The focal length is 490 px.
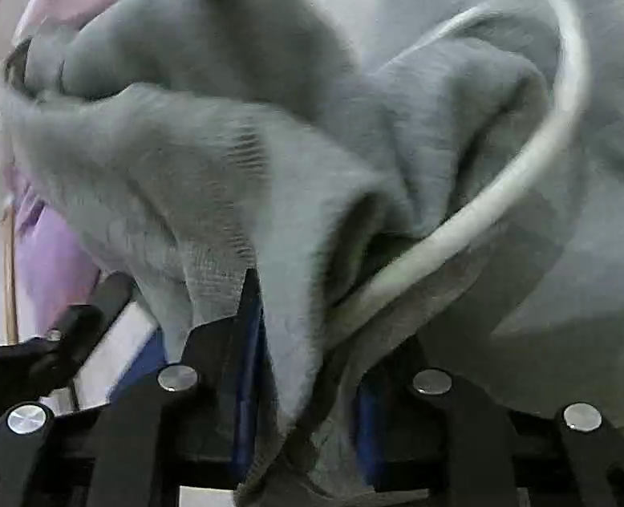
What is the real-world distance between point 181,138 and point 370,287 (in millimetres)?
50

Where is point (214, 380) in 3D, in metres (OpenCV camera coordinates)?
(-0.017, 0.023, 0.087)

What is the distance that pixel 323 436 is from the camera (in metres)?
0.098

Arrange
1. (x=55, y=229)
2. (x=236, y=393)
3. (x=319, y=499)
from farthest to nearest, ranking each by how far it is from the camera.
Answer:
(x=55, y=229)
(x=319, y=499)
(x=236, y=393)

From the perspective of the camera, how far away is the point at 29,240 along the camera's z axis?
1013 mm

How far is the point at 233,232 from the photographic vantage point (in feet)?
0.357

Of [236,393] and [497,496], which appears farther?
[236,393]

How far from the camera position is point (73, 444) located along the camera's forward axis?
7.2cm

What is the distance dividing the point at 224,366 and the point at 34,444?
0.037m

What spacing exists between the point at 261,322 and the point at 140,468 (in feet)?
0.138

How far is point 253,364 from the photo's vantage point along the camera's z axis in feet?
0.296

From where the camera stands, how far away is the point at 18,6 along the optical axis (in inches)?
90.61

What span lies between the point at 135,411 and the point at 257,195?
0.164 feet

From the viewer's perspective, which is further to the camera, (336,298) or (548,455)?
(336,298)

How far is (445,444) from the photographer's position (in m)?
0.071

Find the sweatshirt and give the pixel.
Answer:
(579, 163)

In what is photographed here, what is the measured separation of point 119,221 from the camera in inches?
4.98

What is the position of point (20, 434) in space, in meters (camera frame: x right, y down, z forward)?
(-0.046, 0.032, 0.068)

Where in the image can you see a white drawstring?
(539, 155)
